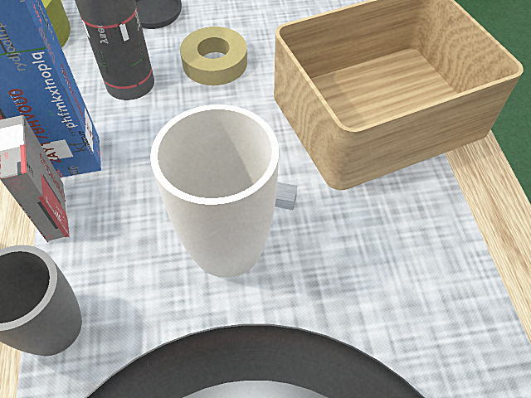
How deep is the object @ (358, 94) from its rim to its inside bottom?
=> 7.1 cm
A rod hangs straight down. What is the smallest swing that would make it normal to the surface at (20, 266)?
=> 88 degrees
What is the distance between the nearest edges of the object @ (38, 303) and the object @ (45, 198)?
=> 4.3 cm
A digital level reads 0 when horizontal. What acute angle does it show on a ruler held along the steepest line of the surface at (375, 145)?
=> 90 degrees
